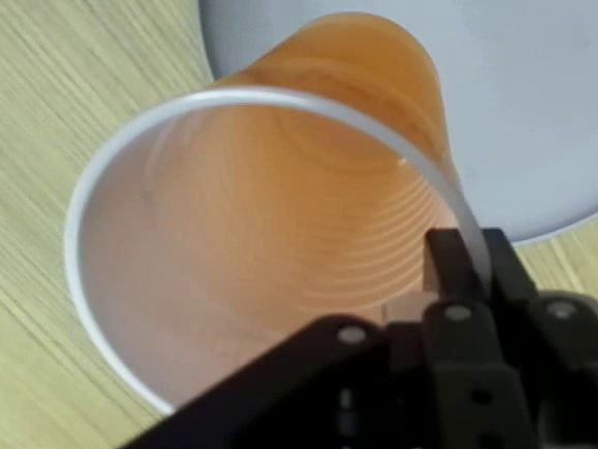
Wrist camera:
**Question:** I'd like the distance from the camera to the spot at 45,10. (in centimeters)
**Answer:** 39

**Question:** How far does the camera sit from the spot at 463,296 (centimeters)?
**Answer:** 13

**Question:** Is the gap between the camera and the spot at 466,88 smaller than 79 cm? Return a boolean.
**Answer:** True

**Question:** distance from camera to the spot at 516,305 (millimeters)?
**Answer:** 130

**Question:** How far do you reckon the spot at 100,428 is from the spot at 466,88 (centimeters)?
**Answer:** 34

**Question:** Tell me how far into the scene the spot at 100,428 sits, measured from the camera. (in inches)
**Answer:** 21

